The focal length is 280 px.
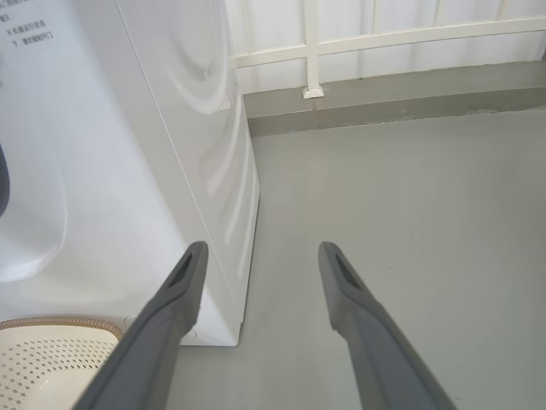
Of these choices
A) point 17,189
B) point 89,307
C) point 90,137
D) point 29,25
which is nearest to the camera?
point 29,25

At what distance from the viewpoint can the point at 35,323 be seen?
0.358 metres

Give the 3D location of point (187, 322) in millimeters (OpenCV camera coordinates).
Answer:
(-26, 35, 79)

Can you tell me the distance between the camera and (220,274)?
361 mm

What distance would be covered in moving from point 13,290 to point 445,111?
1.143 meters

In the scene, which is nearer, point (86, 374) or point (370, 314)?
point (370, 314)

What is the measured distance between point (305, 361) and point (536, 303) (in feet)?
1.216

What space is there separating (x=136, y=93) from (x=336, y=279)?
19.6 centimetres

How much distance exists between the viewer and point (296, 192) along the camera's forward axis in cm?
74.2

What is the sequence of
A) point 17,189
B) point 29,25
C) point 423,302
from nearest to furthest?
point 29,25
point 17,189
point 423,302

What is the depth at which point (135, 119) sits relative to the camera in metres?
0.198

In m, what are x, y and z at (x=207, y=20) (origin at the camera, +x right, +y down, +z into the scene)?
(-0.092, -0.257, 0.400)

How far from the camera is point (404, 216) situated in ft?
2.043

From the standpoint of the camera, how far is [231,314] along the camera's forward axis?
395 millimetres

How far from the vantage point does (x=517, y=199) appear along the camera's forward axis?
2.006 feet

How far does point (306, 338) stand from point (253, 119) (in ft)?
2.482

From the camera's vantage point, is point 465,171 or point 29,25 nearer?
point 29,25

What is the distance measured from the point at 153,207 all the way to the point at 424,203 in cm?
59.9

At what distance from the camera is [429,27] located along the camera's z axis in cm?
94.4

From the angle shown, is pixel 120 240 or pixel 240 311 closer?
pixel 120 240

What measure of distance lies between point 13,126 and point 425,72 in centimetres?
121.1

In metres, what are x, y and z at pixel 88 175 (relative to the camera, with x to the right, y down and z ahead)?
(-0.148, -0.024, 0.214)

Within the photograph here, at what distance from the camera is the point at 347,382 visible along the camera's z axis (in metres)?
0.377
